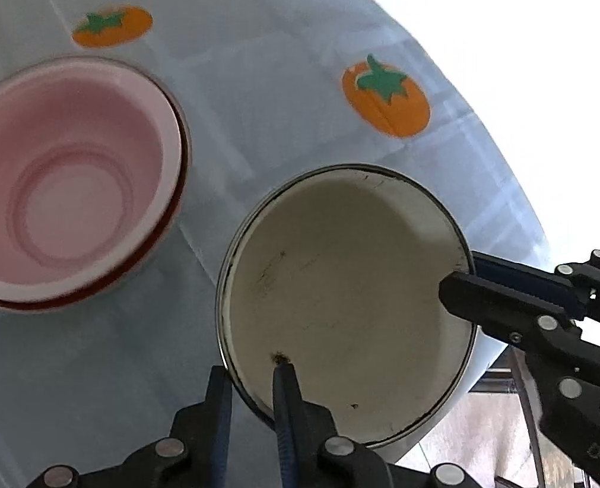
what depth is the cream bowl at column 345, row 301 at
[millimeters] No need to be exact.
167
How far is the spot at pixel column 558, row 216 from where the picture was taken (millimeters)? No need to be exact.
345
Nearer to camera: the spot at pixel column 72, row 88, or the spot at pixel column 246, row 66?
spot at pixel column 72, row 88
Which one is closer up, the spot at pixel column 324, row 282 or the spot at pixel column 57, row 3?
spot at pixel column 324, row 282
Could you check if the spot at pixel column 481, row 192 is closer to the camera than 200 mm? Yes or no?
No.
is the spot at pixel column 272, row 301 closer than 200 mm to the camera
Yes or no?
Yes.
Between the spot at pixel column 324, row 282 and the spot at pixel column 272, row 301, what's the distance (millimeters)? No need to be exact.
26
